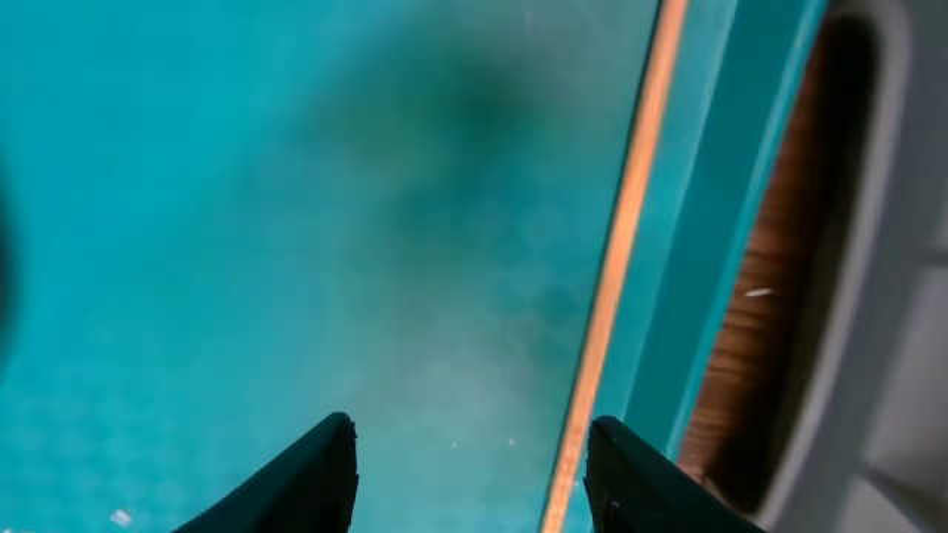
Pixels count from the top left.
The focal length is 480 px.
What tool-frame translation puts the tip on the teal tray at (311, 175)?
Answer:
1.9 inches to the left, 1.4 inches up, 2.8 inches forward
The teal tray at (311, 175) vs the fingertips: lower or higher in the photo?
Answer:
higher
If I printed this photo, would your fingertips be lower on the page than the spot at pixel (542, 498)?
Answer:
no
